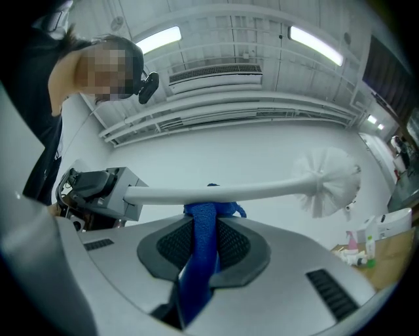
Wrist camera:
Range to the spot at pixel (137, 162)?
roughly 143.0 cm
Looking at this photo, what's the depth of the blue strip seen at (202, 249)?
roughly 8.1 cm
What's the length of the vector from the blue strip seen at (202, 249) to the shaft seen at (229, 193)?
roughly 6.4 cm
